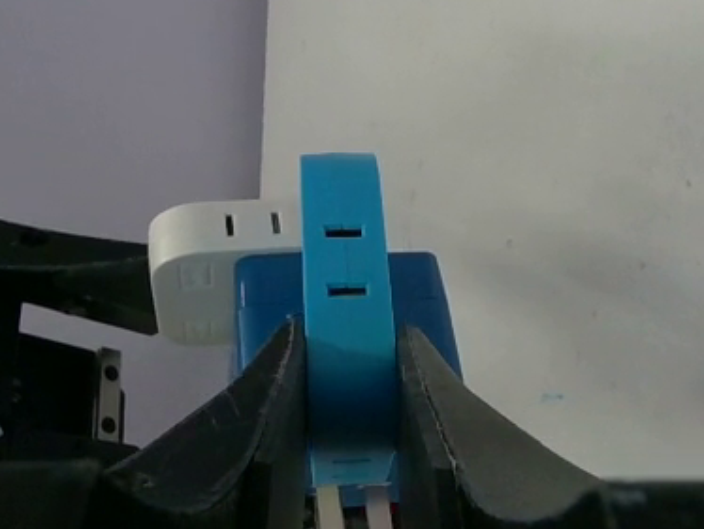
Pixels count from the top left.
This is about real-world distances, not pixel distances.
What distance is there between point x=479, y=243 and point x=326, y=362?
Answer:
approx. 28.5 cm
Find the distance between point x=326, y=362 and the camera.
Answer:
approx. 13.2 cm
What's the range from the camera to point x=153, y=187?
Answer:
approx. 68.2 cm
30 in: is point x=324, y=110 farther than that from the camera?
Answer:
no
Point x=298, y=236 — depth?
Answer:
approx. 21.1 cm
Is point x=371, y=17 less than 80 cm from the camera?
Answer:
yes
